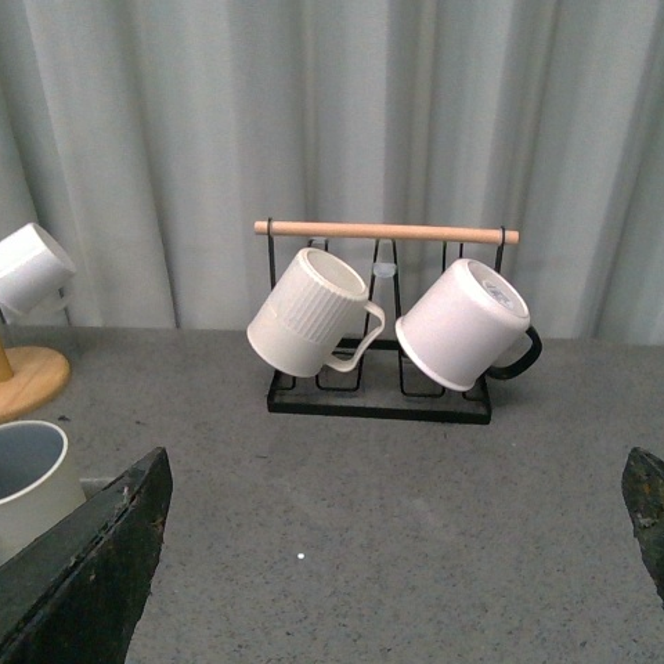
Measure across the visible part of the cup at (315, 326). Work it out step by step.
True size: about 11.9 cm
Opposite edges: (285, 372), (354, 270)
Size in the image = sqrt((354 - 285)^2 + (372 - 270)^2) = 123 px
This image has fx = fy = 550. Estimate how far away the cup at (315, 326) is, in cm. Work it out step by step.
Distance = focal length * true size / size in the image = 550 * 11.9 / 123 = 53.2 cm
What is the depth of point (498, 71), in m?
0.555
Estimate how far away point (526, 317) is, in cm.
47.5
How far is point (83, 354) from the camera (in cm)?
66.4
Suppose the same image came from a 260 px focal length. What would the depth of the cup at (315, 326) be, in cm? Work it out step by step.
Distance = focal length * true size / size in the image = 260 * 11.9 / 123 = 25.2 cm
